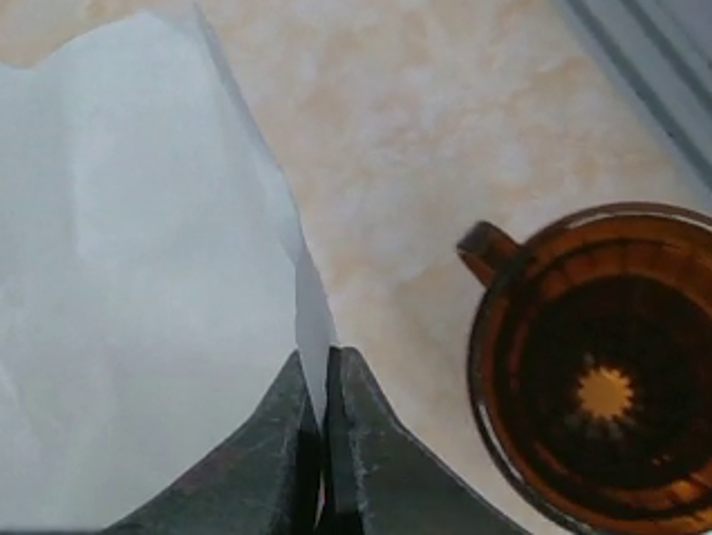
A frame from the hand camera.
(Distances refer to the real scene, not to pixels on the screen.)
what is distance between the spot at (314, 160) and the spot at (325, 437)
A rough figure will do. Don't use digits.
forty-three centimetres
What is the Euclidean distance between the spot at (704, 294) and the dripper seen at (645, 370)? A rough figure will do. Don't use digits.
five centimetres
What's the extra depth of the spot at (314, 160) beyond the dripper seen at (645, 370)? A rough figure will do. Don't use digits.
twenty centimetres
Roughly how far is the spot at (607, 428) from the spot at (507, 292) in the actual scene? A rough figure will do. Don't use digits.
nine centimetres
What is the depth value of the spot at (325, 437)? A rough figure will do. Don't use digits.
ten centimetres
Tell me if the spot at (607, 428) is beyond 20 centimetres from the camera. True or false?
true
